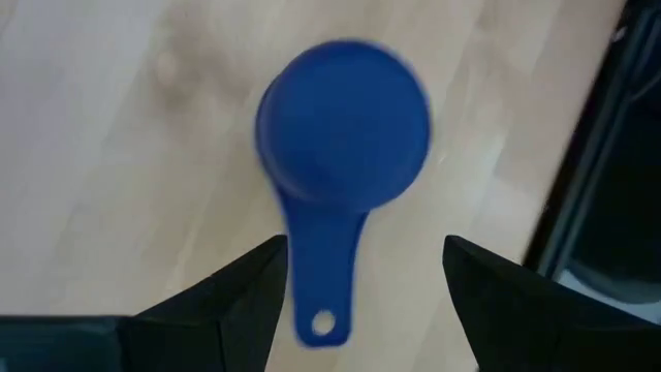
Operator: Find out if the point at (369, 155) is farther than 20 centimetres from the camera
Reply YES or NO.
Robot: NO.
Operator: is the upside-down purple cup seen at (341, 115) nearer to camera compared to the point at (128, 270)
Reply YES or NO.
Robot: YES.
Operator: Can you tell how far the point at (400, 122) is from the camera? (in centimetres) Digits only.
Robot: 13.0
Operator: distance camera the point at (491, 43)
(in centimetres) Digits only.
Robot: 19.2
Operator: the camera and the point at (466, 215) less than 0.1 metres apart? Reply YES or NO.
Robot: NO.
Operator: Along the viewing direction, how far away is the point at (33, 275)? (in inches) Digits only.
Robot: 5.5
